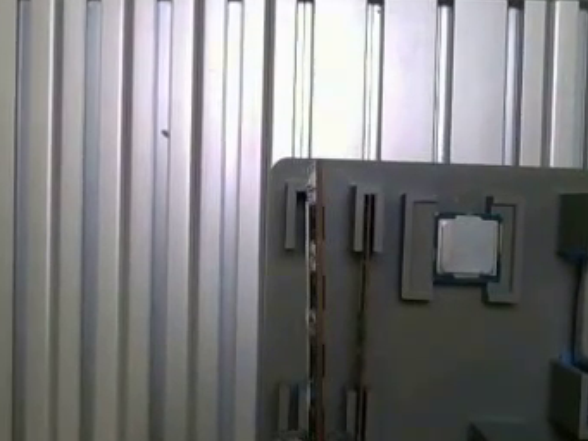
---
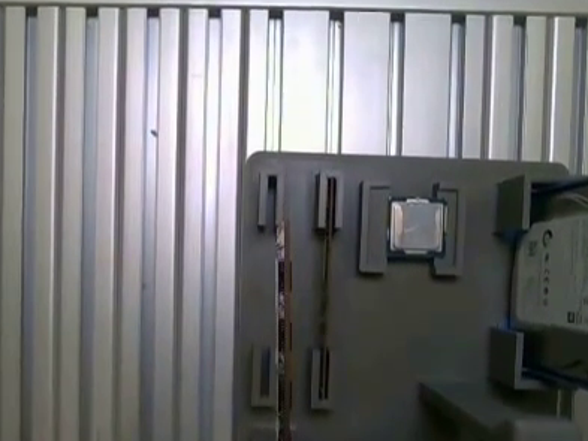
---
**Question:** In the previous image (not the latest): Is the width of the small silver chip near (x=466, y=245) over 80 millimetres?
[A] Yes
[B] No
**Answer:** [B]

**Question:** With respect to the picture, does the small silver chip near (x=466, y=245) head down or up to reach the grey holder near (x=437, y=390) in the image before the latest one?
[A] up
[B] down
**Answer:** [B]

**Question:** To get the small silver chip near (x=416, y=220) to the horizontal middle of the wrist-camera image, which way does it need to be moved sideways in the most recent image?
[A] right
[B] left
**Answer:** [B]

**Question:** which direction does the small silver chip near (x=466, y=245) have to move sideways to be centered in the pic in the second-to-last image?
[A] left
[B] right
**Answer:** [A]

